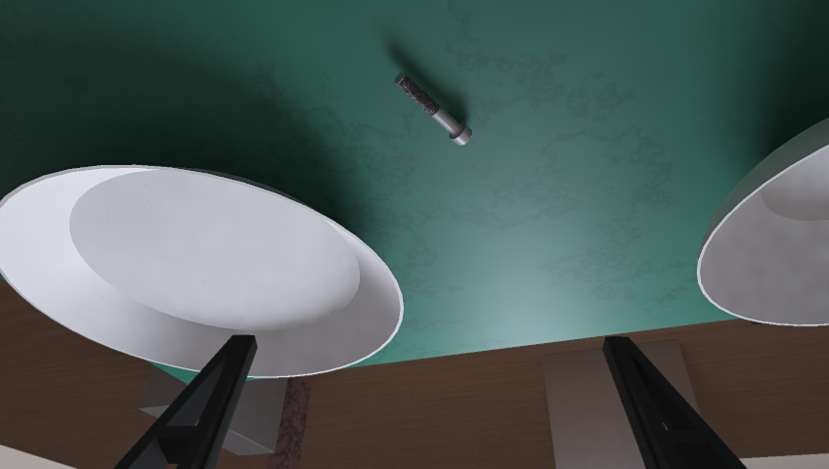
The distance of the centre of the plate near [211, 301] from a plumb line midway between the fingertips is 21 centimetres.
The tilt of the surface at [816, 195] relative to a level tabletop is 0 degrees.
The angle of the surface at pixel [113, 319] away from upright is 47 degrees.
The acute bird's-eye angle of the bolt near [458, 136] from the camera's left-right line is 47 degrees.
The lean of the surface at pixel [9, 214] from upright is 46 degrees.
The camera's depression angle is 38 degrees.
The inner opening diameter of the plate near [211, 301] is 23 centimetres.
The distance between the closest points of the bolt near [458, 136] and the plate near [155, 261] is 7 centimetres.
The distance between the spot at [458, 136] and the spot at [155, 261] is 22 centimetres.
